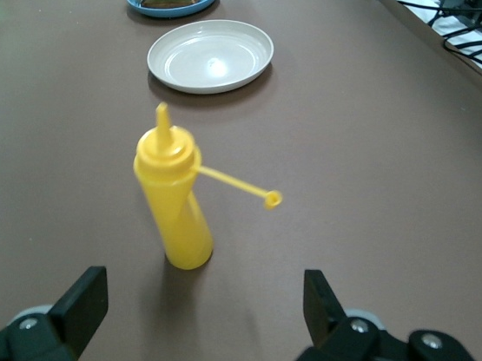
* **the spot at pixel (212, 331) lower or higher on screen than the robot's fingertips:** lower
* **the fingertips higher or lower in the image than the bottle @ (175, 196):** lower
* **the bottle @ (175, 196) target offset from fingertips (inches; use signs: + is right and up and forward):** [-1, 1, 3]
